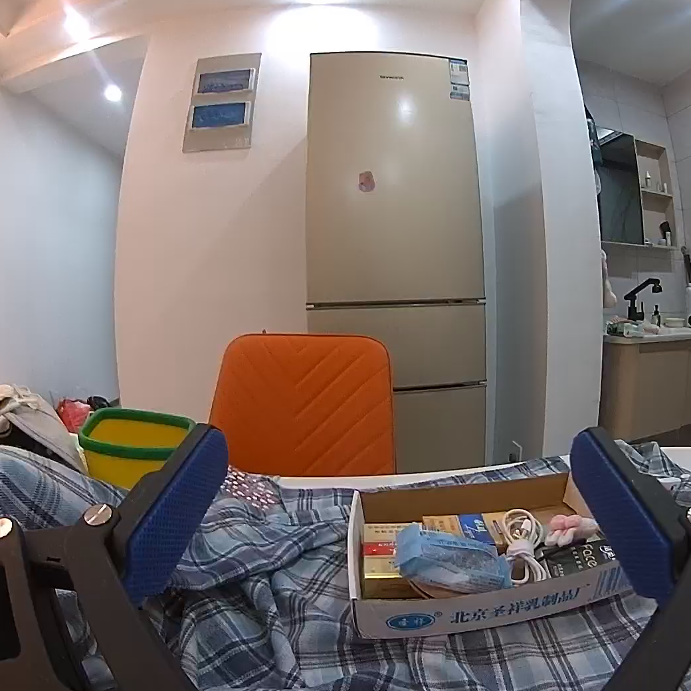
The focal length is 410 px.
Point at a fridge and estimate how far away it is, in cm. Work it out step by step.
Position in the image: (392, 173)
Edge pixels: (307, 263), (482, 260)
Apparent size = √((482 − 307)² + (263 − 260)²) = 175 px
Real size ≈ 51.0 cm
Distance from the camera = focal length × real size / apparent size = 410 × 51.0 / 175 = 119.5 cm
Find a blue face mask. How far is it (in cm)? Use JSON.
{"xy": [466, 565], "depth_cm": 23.7}
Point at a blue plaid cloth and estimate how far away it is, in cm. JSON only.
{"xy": [252, 614], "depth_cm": 22.2}
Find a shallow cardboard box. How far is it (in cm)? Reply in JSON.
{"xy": [381, 620], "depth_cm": 20.8}
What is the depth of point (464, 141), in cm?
118.6
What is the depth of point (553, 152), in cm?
130.9
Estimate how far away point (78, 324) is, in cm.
254.6
